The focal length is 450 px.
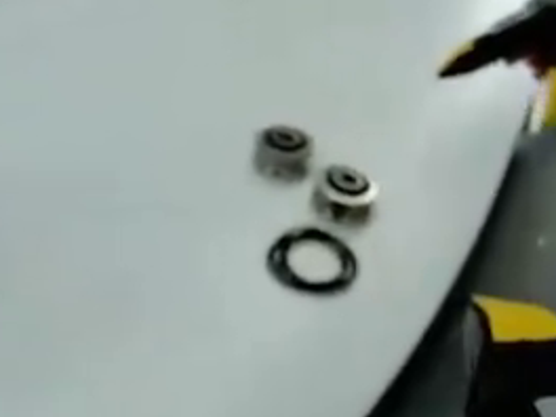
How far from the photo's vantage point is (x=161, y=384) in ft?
0.608

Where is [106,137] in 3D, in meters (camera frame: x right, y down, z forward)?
(-0.128, -0.050, 0.314)

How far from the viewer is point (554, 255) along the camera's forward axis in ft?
0.854

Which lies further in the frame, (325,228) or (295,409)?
(325,228)

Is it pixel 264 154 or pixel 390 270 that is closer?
pixel 390 270

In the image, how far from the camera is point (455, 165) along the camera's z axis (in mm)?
354

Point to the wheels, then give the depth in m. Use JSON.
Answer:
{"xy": [348, 194], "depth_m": 0.281}

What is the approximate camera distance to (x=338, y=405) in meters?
0.192

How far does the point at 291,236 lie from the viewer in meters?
0.265

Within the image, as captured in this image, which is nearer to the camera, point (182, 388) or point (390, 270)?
point (182, 388)

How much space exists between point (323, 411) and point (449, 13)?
0.783 meters

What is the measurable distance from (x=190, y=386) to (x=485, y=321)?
0.432 feet

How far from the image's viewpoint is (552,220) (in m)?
0.289

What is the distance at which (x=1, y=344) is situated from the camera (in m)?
0.177

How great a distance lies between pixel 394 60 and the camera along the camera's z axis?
51.6 centimetres

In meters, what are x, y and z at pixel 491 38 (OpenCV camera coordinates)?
(0.204, -0.142, 0.361)

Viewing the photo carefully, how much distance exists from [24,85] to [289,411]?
1.170 feet

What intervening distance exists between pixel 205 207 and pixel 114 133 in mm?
104
